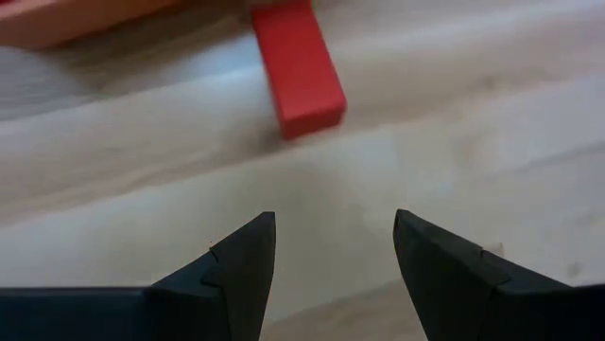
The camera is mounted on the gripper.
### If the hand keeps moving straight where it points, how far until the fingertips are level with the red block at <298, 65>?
4.9 centimetres

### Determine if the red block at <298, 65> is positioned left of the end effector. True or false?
True

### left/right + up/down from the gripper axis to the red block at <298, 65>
1.3 centimetres left and 5.4 centimetres up

